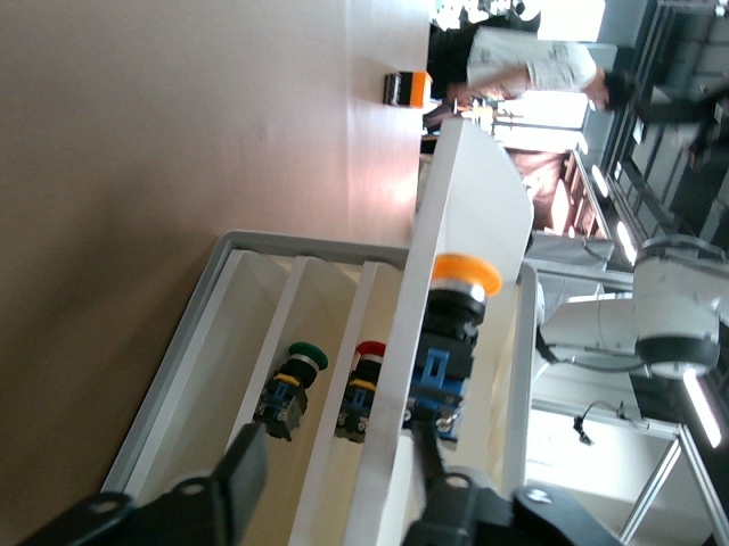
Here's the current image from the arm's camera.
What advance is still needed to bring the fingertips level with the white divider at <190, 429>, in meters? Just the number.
0.191
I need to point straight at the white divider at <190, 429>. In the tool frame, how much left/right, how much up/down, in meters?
left: 0.136, down: 0.080
